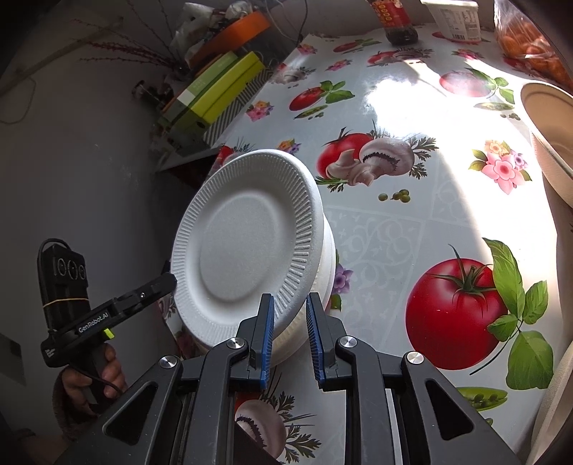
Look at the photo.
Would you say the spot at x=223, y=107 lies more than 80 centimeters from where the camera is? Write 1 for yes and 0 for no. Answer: 0
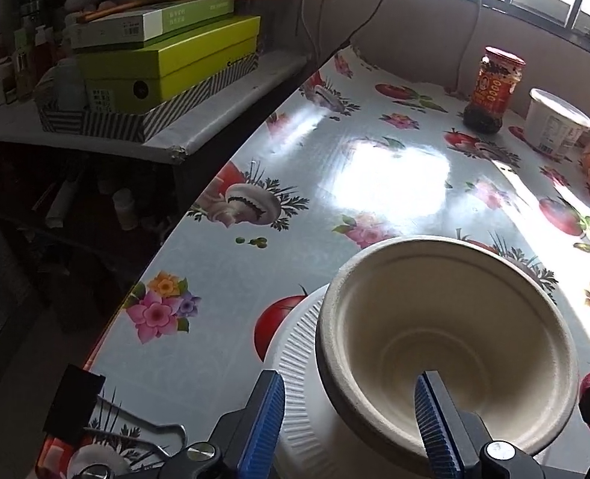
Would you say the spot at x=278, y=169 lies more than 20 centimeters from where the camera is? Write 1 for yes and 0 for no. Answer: 1
